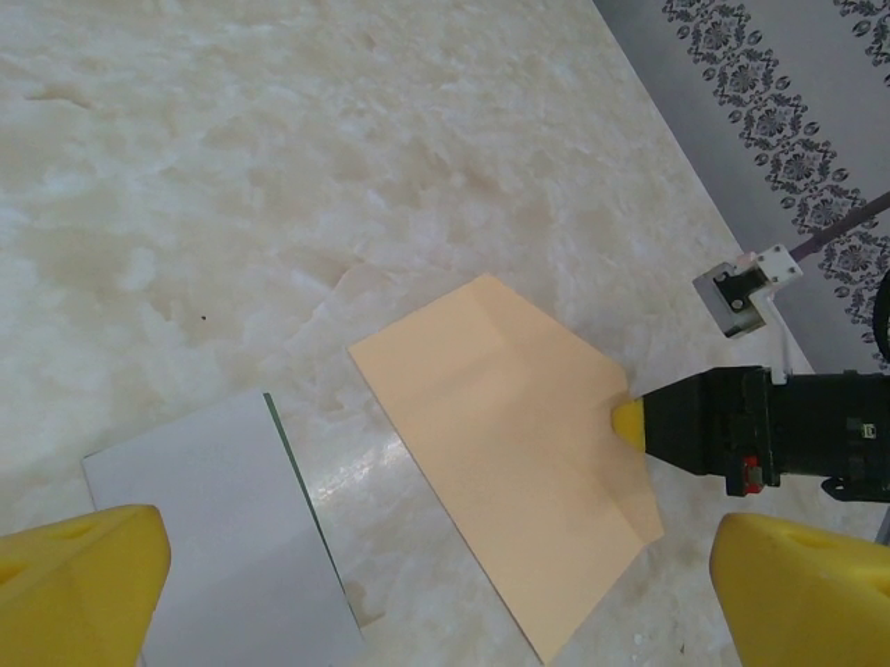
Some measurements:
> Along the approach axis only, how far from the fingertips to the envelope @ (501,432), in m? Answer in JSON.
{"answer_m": 0.228}
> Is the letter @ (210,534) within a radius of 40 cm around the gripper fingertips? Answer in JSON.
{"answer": true}
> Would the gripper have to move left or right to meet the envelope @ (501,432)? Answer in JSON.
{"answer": "right"}
